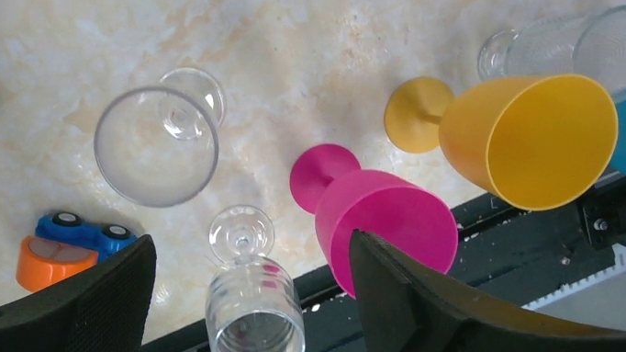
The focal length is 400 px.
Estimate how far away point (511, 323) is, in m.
0.066
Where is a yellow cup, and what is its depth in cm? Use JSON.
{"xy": [525, 130], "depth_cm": 27.7}
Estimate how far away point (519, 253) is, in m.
0.447
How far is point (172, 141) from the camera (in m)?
0.369
